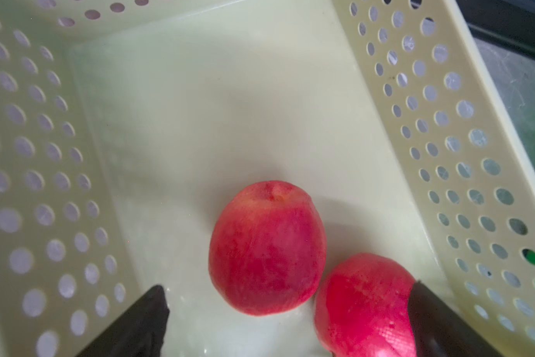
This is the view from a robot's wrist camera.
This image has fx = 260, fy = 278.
left or right of the gripper, the pale perforated basket at 428,124? -> Right
Ignoring left-right and up-down, how far ahead of the fingers along the tool axis is the pale perforated basket at 428,124? Give it in inches. A rough figure will do. Spell it out. -> Three inches
